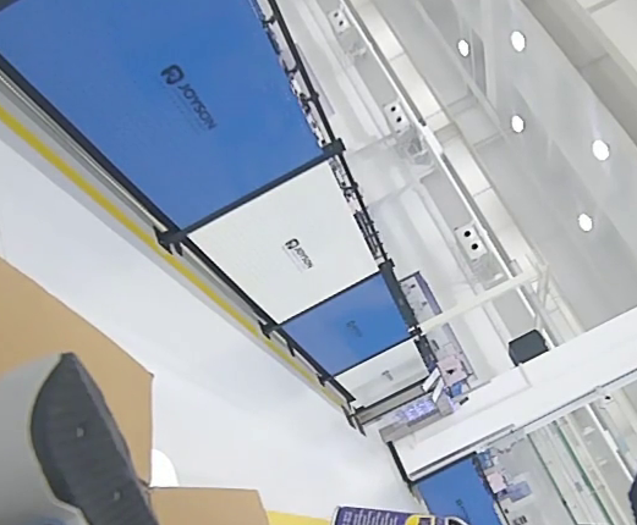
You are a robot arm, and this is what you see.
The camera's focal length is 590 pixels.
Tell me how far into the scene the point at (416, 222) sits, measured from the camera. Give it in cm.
About 783.7 centimetres from the camera.
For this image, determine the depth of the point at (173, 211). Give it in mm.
That's 3348 millimetres.
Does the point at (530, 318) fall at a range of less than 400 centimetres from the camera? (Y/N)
N
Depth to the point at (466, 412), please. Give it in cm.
Estimated at 641.1 centimetres.
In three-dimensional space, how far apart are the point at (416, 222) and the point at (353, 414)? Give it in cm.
Best guess: 293.9 centimetres.
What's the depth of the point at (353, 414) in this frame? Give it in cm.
Approximately 601.2 centimetres.
